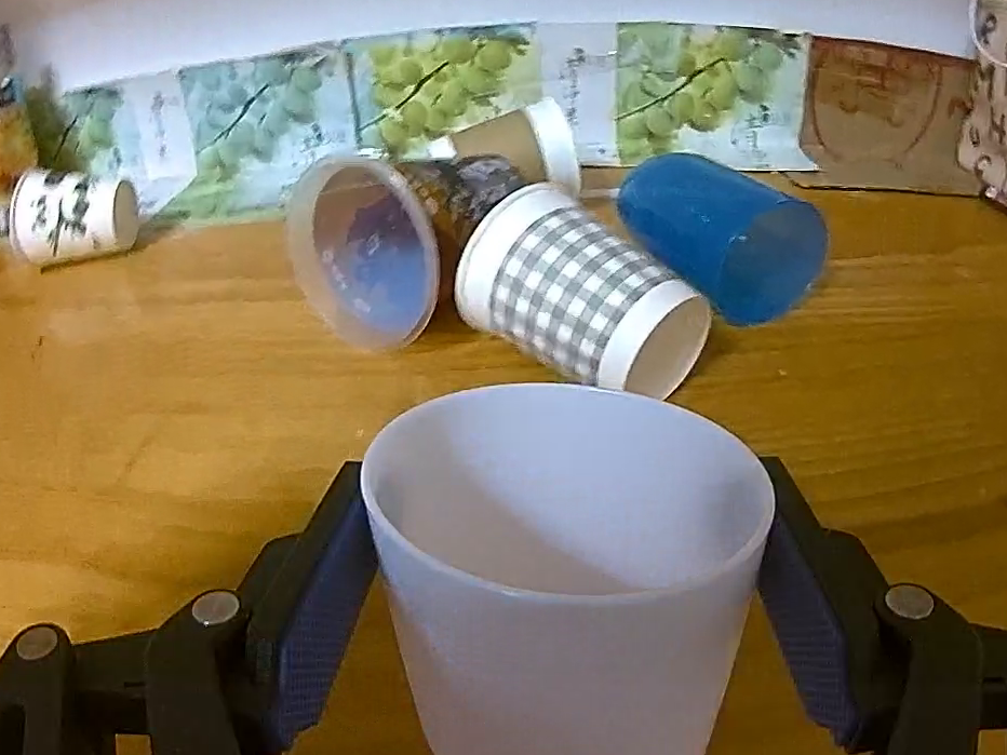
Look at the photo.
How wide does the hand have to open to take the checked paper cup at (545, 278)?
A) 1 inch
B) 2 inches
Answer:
B)
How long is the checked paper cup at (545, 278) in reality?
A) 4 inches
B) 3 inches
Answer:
A)
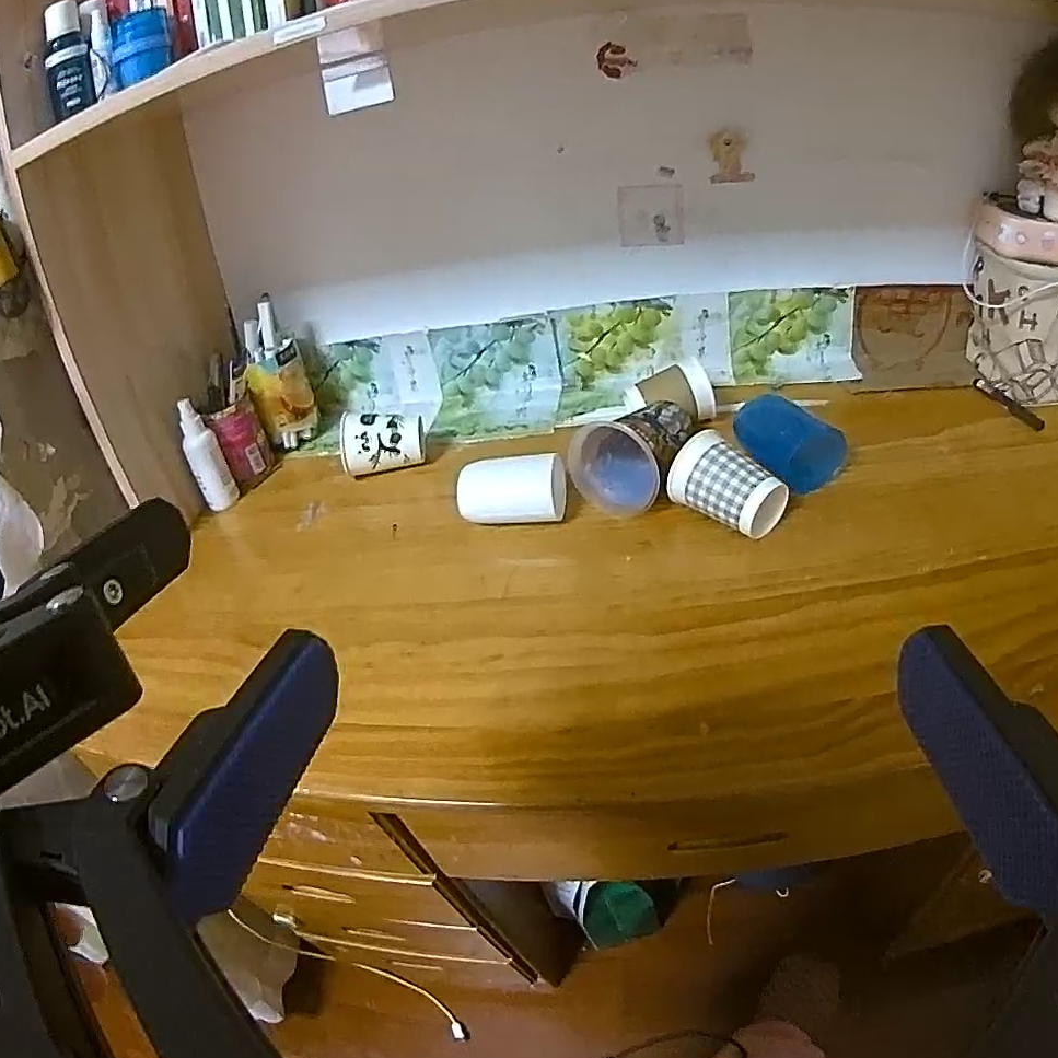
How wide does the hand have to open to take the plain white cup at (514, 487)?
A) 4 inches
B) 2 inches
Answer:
B)
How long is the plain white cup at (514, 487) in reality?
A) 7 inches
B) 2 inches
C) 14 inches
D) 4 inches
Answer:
D)
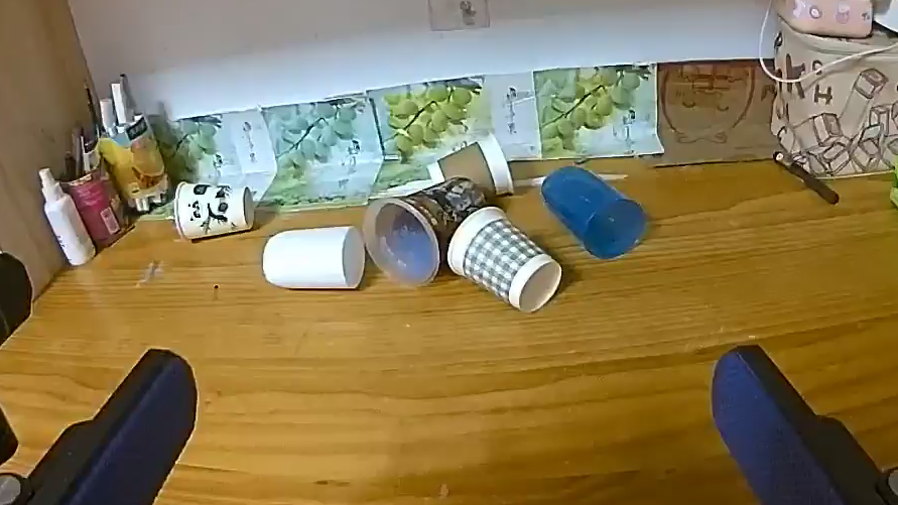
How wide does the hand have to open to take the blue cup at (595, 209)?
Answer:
2 inches
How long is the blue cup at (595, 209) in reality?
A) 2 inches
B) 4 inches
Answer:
B)
